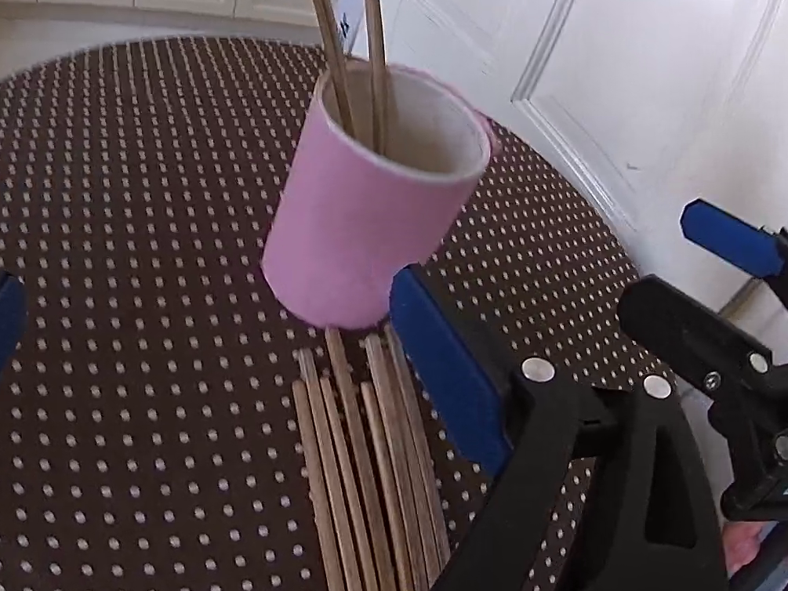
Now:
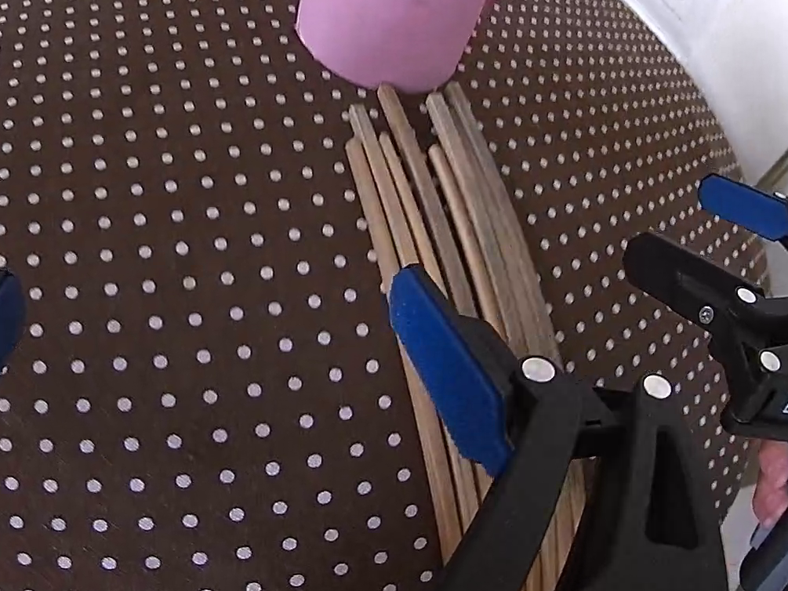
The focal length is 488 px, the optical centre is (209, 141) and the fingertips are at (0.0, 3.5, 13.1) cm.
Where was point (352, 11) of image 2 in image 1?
[310, 276]
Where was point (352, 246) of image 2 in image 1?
[289, 464]
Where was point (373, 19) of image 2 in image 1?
[327, 283]
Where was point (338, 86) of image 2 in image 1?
[292, 326]
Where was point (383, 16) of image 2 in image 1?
[335, 287]
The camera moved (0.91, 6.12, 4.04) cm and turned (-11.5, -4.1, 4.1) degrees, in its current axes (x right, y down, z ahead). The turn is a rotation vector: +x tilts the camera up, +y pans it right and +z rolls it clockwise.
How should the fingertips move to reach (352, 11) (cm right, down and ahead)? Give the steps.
Same point in image 1: (310, 276)
Lens distortion: too large to triangulate
Estimated depth ≈ 16.8 cm
Right of the camera ≈ 5.2 cm
Down from the camera ≈ -4.8 cm
From the fingertips = (right, down, depth) - fingertips = (5.2, -4.8, 16.8) - (0.0, 3.5, 13.1) = (5.2, -8.3, 3.7) cm
Between the fingers? no
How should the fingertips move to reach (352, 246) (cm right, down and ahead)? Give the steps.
Same point in image 1: (289, 464)
Lens distortion: too large to triangulate
Estimated depth ≈ 14.3 cm
Right of the camera ≈ 4.4 cm
Down from the camera ≈ 3.2 cm
From the fingertips = (right, down, depth) - fingertips = (4.4, 3.2, 14.3) - (0.0, 3.5, 13.1) = (4.4, -0.3, 1.2) cm
Between the fingers? maybe
